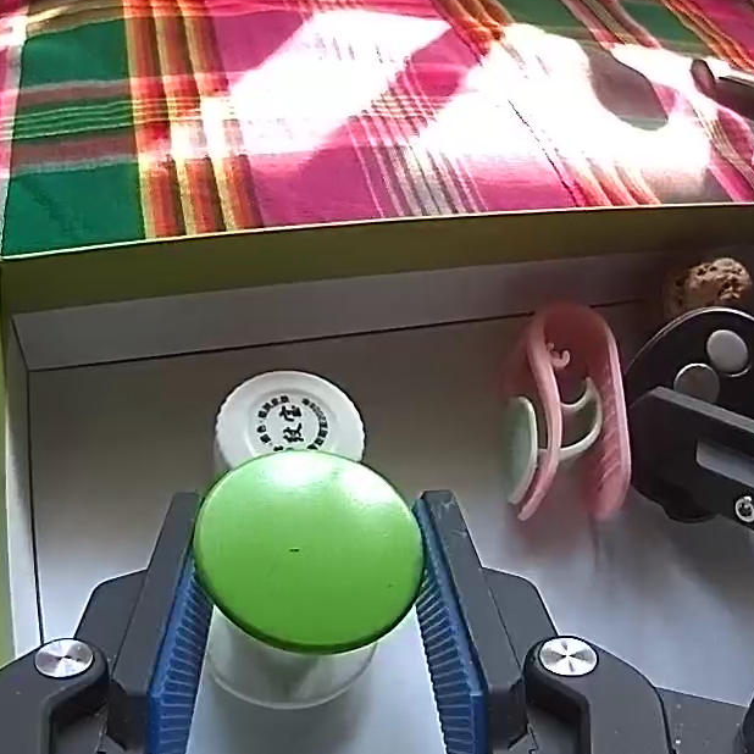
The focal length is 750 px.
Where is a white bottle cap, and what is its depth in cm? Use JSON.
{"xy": [292, 422], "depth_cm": 13.4}
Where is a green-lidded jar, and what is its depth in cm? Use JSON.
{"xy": [308, 552], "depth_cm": 10.2}
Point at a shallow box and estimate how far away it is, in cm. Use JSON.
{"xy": [384, 253], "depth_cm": 15.3}
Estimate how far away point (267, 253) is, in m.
0.145
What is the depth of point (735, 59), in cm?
31.0
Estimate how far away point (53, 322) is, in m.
0.144
